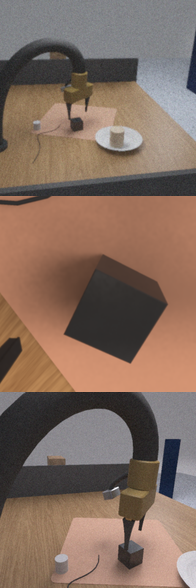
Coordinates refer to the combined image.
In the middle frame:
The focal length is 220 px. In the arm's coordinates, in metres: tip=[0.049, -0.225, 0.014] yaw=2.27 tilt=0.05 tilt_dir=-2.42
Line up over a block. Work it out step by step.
Block: at (117, 310)
Where the gripper would land: (122, 325)
Offset right in the image ≈ -0.004 m
Offset up in the image ≈ 0.011 m
Image right, in the arm's axes = (cos(yaw), sin(yaw)) = (cos(2.27), sin(2.27)) = (-0.644, 0.765)
Image up, in the arm's axes = (-sin(yaw), cos(yaw)) = (-0.765, -0.644)
Move = offset right · image right + offset up · image up = -0.004 · (-0.644, 0.765) + 0.011 · (-0.765, -0.644) = (-0.006, -0.010) m
Target = tip + move = (0.049, -0.225) + (-0.006, -0.010) = (0.043, -0.235) m
Distance to move = √((-0.006)² + (-0.010)²) = 0.012 m
Lined up already (within 0.02 m)? 0.012 < 0.02, so yes
